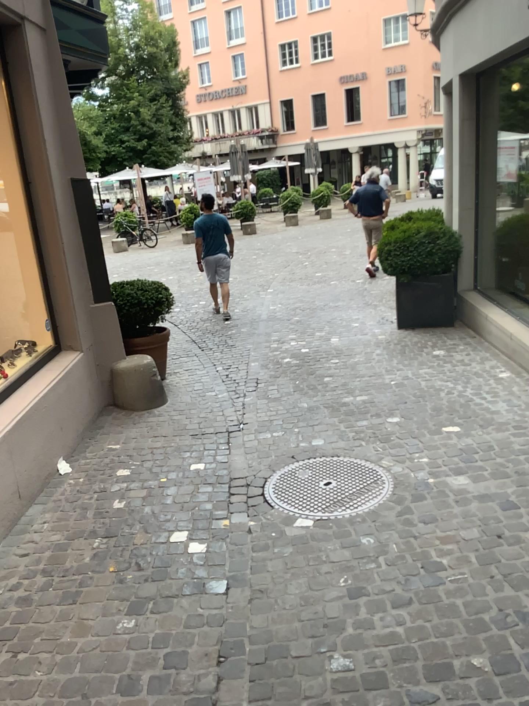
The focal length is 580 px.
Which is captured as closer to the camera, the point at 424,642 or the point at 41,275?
the point at 424,642

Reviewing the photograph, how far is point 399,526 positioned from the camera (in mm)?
2814

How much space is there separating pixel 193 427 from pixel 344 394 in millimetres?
1239

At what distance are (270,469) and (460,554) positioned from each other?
1362 mm

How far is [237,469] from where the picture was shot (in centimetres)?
366

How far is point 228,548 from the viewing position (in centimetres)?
282

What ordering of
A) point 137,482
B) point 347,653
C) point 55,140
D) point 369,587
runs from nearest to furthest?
point 347,653 < point 369,587 < point 137,482 < point 55,140

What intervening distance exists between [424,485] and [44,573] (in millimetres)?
1974

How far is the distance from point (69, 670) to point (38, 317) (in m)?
2.94

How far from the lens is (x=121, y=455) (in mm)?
3945

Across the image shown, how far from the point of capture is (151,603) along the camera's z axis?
246 cm

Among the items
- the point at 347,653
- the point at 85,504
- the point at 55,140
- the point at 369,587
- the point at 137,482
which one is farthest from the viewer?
the point at 55,140

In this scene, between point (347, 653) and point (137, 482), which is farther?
point (137, 482)

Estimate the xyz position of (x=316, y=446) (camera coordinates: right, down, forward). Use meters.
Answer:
(0.35, 0.67, 3.84)

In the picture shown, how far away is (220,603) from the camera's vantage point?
96.0 inches

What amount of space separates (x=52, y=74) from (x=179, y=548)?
346 cm

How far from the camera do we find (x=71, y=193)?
4.41 metres

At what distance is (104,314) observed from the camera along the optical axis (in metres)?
4.83

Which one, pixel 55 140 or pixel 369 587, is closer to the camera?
pixel 369 587

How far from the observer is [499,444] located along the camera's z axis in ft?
11.6

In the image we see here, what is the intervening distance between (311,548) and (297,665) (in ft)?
2.37

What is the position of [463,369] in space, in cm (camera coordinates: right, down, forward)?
(166, 20, 486)

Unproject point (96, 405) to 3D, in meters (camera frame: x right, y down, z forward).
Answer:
(-1.36, 0.49, 4.77)
